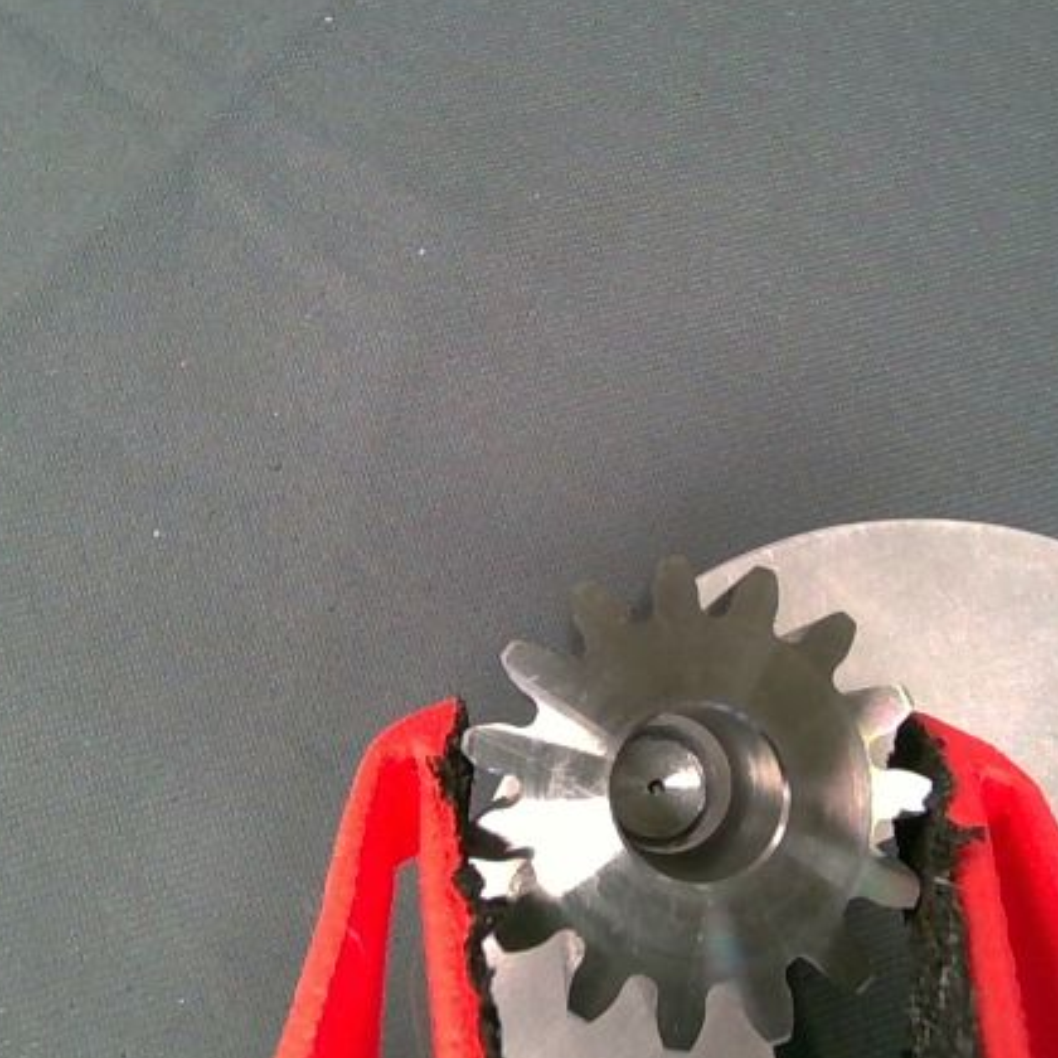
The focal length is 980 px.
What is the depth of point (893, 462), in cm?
14.9
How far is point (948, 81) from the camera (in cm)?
16.4
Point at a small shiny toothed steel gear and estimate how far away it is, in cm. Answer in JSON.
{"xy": [699, 802], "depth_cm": 8.6}
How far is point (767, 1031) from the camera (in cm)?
8.1
